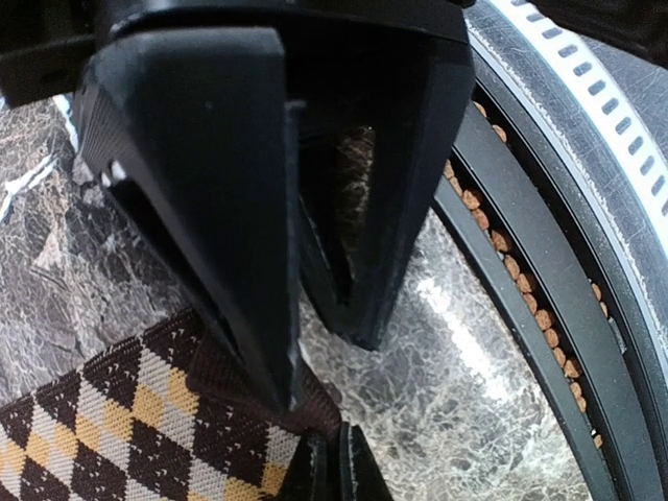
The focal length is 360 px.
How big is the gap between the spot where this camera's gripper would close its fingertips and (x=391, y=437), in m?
0.022

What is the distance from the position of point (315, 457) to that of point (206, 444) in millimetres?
42

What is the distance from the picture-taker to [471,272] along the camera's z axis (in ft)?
0.363

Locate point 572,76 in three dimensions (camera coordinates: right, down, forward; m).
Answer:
(0.111, -0.078, 0.120)

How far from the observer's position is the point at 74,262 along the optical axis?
0.108 m

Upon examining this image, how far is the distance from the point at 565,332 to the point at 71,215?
0.615 ft

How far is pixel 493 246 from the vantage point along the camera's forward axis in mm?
112

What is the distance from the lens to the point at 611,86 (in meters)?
0.121

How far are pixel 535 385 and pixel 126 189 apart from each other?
137 millimetres

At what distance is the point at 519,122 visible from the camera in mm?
119

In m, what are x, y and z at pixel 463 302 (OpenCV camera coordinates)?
(0.045, 0.016, 0.109)

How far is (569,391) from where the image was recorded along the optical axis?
10.5 cm

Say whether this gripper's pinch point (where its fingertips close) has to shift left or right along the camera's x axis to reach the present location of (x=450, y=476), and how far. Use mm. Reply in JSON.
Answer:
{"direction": "right", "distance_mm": 40}

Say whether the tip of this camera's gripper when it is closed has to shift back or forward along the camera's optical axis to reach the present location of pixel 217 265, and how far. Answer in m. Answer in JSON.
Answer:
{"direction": "back", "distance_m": 0.047}

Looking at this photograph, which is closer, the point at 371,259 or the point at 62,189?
the point at 371,259

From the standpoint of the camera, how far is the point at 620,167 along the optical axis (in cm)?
11.4

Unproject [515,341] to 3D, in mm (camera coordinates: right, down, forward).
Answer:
(64, 31, 107)

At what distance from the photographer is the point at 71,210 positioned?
11.0 centimetres

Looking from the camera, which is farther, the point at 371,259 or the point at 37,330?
the point at 37,330

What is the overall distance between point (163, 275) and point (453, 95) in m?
0.098

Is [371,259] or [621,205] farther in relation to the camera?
[621,205]

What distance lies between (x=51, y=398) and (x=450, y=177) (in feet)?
0.544

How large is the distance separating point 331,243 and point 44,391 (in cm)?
11.7

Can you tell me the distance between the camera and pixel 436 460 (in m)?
0.101

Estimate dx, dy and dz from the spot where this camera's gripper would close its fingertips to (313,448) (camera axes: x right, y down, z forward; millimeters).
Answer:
(-5, -6, -14)
